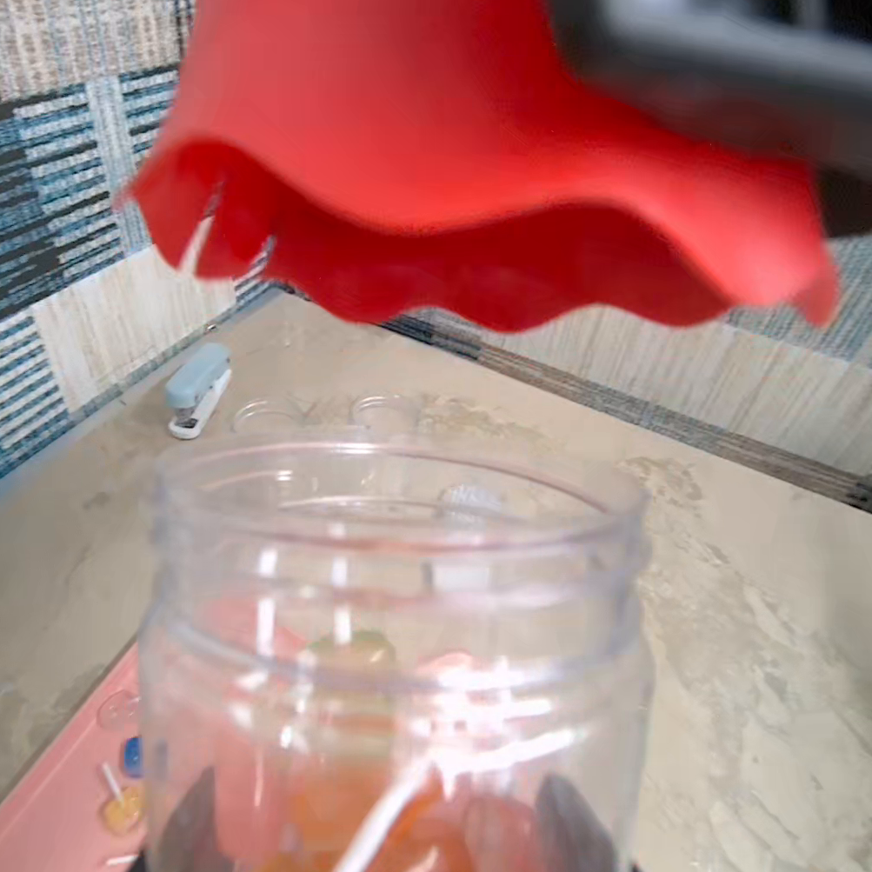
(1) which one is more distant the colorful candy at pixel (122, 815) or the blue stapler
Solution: The blue stapler is deeper.
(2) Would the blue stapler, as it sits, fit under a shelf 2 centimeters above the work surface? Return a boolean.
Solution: false
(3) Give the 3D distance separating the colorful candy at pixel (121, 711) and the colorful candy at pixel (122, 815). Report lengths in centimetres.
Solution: They're about 6.2 centimeters apart.
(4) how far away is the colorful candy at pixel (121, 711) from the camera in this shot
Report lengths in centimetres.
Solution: Somewhere near 37.7 centimeters.
